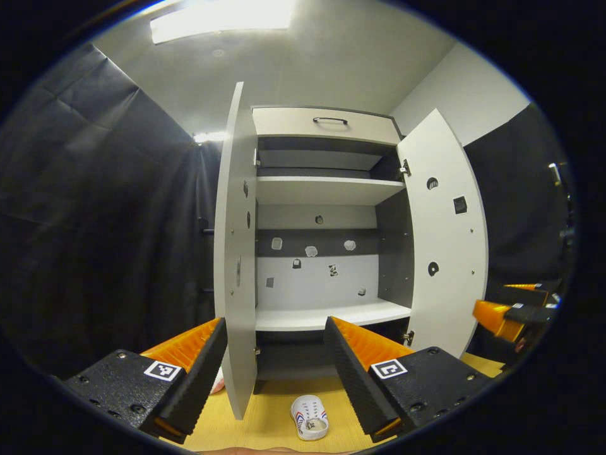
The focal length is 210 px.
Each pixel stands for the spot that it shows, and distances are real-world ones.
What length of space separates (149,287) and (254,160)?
2.182ft

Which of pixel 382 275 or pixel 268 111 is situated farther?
pixel 382 275

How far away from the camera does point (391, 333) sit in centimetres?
59.1

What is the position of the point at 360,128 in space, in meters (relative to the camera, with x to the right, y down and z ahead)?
(0.215, -0.393, 0.618)

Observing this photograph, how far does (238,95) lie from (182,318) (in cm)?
106.9

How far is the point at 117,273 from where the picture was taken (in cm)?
42.6

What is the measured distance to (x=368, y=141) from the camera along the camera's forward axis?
61.9 centimetres

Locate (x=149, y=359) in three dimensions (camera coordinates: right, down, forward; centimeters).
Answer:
(-6.9, 7.3, 5.4)

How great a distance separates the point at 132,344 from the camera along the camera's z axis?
1.321 ft

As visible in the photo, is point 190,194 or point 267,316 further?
point 190,194

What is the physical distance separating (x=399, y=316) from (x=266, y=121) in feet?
2.684

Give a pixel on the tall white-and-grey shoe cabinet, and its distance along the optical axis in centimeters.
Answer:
[315, 189], 65.1 centimeters

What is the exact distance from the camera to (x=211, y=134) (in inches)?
42.01

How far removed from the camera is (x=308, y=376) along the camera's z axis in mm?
435

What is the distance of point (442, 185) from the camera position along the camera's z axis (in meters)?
0.424

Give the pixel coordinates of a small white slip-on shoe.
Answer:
(310, 417)

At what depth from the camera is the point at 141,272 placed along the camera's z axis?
54.8cm

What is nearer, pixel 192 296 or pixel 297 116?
pixel 297 116

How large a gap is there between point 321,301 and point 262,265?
28.6 cm
